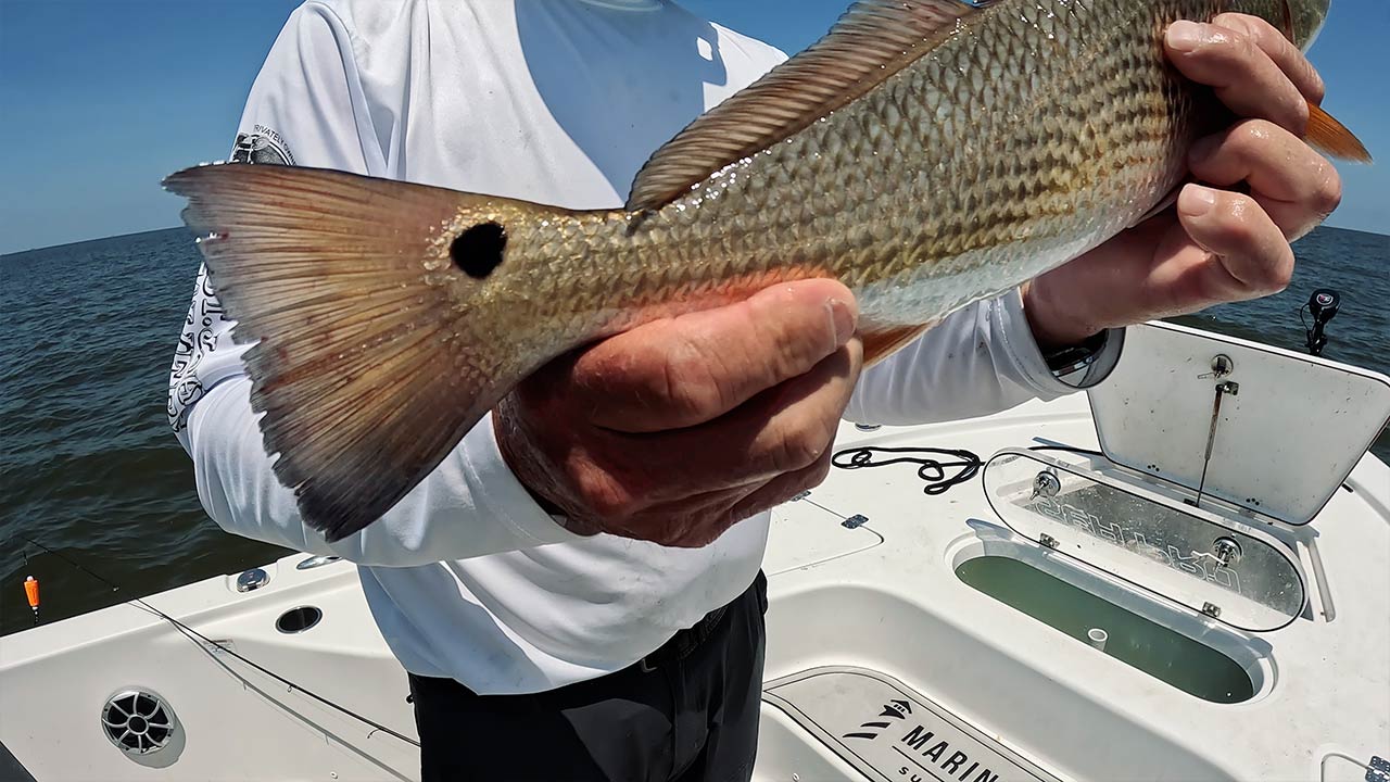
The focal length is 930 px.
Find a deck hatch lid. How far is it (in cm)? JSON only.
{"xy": [1148, 540], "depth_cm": 116.4}
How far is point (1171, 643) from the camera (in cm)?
103.3
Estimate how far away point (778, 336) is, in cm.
35.7
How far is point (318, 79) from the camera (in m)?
0.47
